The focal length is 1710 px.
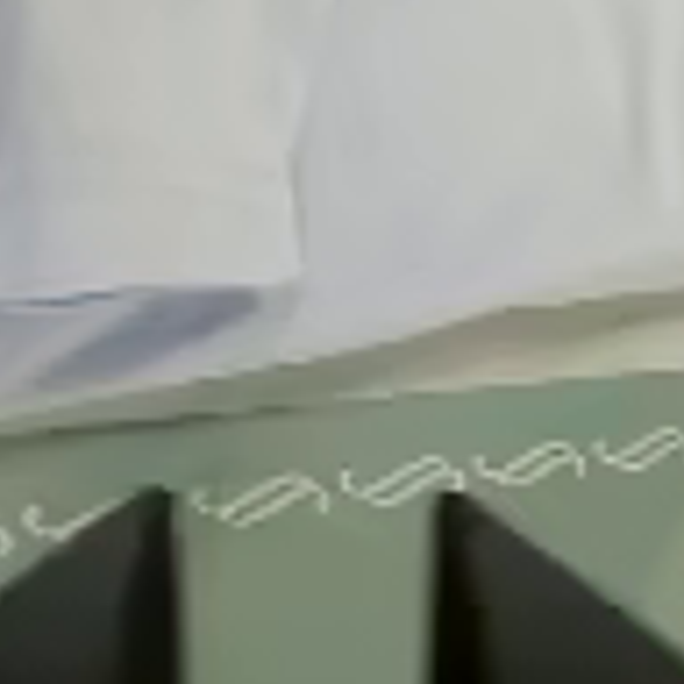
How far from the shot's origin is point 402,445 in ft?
1.191

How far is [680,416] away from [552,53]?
0.307 feet

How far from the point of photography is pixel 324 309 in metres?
0.349

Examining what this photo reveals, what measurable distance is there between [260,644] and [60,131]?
11.1 centimetres

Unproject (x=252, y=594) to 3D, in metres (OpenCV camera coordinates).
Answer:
(-0.018, 0.051, 0.346)

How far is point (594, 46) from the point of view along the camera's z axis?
380 mm

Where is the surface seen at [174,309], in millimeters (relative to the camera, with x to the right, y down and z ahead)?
(-32, -6, 329)

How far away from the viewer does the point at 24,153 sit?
309 millimetres

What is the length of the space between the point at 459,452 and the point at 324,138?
7.6cm

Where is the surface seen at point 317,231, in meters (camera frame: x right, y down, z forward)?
(-0.005, -0.022, 0.346)

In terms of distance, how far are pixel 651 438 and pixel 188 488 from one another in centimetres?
12.2

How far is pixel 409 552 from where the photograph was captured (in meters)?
0.366

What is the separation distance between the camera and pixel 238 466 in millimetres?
341

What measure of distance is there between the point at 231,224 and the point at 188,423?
0.040 metres

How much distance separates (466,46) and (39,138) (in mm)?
100

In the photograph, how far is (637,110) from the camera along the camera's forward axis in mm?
389

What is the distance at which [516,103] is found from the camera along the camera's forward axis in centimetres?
37.0

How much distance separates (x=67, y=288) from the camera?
31.7cm
